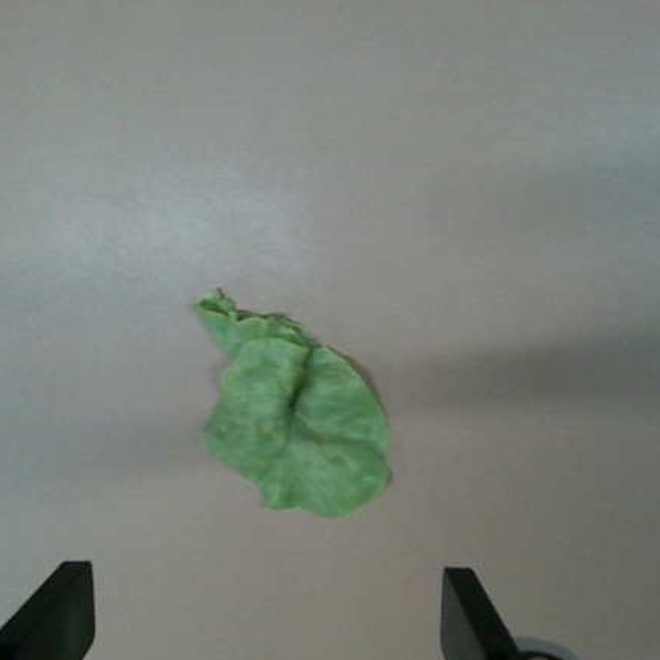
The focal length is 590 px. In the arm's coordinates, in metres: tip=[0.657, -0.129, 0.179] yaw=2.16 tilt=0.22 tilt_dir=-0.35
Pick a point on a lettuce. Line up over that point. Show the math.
Lettuce: pixel (297, 422)
Spot straight below the gripper: (343, 415)
Error right in the image ≈ -0.026 m
Error up in the image ≈ -0.004 m
Image right, in the arm's axes = (cos(yaw), sin(yaw)) = (cos(2.16), sin(2.16)) = (-0.556, 0.831)
Image up, in the arm's axes = (-sin(yaw), cos(yaw)) = (-0.831, -0.556)
Move = error right · image right + error up · image up = -0.026 · (-0.556, 0.831) + (-0.004) · (-0.831, -0.556) = (0.018, -0.019) m
New position = tip + move = (0.657, -0.129) + (0.018, -0.019) = (0.675, -0.148) m
Distance to move = √(0.018² + (-0.019)²) = 0.026 m
Lined up before moving (within 0.02 m)? 0.026 ≥ 0.02, so no
